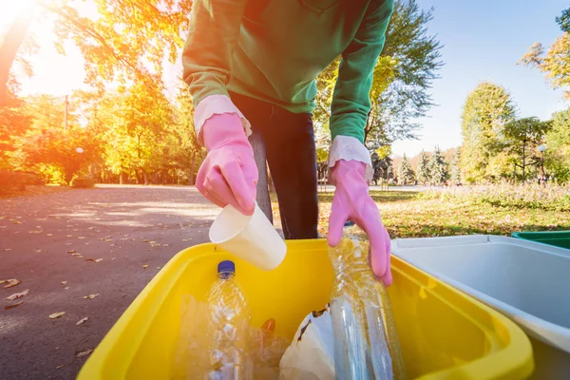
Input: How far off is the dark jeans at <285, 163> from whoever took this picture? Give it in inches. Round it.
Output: about 39 in
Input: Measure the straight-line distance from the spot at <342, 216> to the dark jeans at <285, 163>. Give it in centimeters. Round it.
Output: about 36 cm
